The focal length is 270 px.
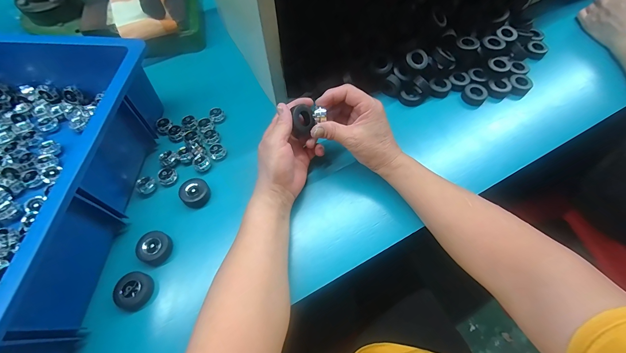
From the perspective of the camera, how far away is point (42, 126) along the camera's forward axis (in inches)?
16.38

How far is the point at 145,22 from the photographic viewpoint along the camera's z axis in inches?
18.55

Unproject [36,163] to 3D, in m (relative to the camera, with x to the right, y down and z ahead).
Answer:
(-0.382, -0.017, 0.374)

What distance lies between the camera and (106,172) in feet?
1.131

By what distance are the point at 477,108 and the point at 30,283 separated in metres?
0.599

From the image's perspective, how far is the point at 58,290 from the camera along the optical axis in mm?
266

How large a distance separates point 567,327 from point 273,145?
0.337m

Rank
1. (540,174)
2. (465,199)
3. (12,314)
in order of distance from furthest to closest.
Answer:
(540,174)
(465,199)
(12,314)

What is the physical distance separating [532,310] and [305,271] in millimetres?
234

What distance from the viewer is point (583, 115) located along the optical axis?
436 mm

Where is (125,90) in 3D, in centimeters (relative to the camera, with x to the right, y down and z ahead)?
(-23.2, -10.6, 33.6)

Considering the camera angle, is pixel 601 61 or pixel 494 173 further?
pixel 601 61

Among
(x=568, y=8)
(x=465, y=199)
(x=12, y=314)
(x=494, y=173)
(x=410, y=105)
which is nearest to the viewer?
(x=12, y=314)

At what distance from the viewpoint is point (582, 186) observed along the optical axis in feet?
2.152

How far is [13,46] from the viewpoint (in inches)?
15.46

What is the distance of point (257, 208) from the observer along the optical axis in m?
0.302

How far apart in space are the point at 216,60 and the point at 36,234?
40.0 cm

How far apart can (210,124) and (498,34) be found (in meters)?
0.529

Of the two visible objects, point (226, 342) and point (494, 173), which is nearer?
point (226, 342)

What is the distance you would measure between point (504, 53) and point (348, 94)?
13.52 inches

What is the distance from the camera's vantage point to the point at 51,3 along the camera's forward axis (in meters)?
0.489

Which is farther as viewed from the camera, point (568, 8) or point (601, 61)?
point (568, 8)

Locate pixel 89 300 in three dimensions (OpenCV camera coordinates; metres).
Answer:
(-0.250, 0.139, 0.304)
